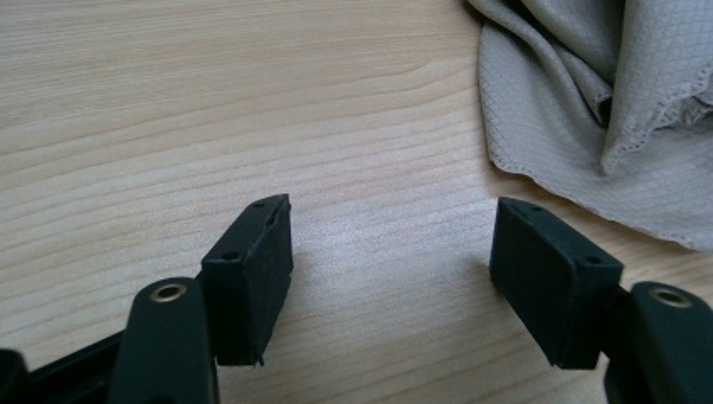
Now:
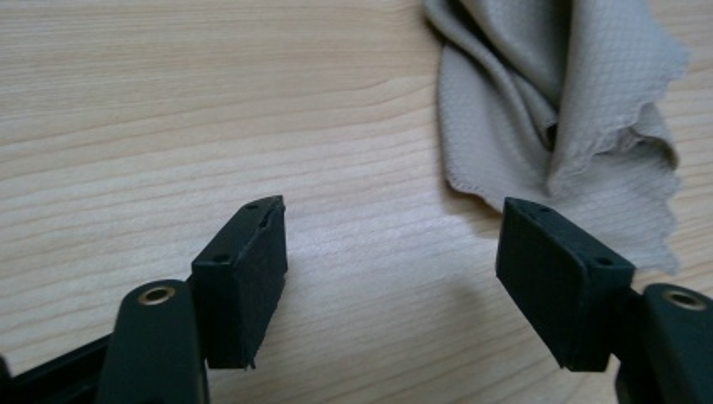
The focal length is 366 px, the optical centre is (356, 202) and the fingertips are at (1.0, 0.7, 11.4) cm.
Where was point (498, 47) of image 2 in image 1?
[542, 22]
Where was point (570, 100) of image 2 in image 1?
[627, 70]
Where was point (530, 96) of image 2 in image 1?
[579, 71]
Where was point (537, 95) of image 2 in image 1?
[587, 69]
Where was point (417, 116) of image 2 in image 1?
[458, 99]
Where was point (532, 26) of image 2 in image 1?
out of view
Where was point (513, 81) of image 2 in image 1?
[560, 56]
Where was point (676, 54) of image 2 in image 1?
out of view
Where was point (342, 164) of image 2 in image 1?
[382, 148]
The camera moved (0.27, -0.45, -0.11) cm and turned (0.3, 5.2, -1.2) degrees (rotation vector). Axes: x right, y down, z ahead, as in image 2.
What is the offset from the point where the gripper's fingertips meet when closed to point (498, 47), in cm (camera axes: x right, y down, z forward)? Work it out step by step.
Same point in image 1: (542, 22)
Lens distortion: small
With the camera's turn undone = (542, 22) rotated by (-0.3, -5.2, 1.2) degrees = (505, 35)
Shift in y = 35 - 47 = -12 px
Pixels from centre = 35 - 202 = -167 px
Depth = (focal length * move down - pixels from centre * move ahead) / shift = (366 * (-0.45) - (-167) * (-0.11)) / (-12) = (-164.7 - 18.37) / (-12) = -183.07 / (-12) = 15.3 cm
Right of the camera = (x - centre x) * depth / focal length = (498 - 356) * 15.3 / 366 = 5.9 cm
Down from the camera = (y - centre y) * depth / focal length = (47 - 202) * 15.3 / 366 = -6.5 cm
From the fingertips = (right, down, depth) - fingertips = (5.9, -6.5, 15.3) - (1.0, 0.7, 11.4) = (4.9, -7.2, 3.9) cm
Between the fingers? no
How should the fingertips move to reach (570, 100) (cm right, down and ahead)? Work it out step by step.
Same point in image 1: (627, 70)
Lens distortion: small
With the camera's turn undone = (627, 70) rotated by (-0.3, -5.2, 1.2) degrees = (581, 85)
Shift in y = 85 - 100 = -15 px
Pixels from centre = 85 - 202 = -117 px
Depth = (focal length * move down - pixels from centre * move ahead) / shift = (366 * (-0.45) - (-117) * (-0.11)) / (-15) = (-164.7 - 12.87) / (-15) = -177.57 / (-15) = 11.8 cm
Right of the camera = (x - centre x) * depth / focal length = (570 - 356) * 11.8 / 366 = 6.9 cm
Down from the camera = (y - centre y) * depth / focal length = (100 - 202) * 11.8 / 366 = -3.3 cm
From the fingertips = (right, down, depth) - fingertips = (6.9, -3.3, 11.8) - (1.0, 0.7, 11.4) = (5.9, -4.0, 0.4) cm
Between the fingers? no
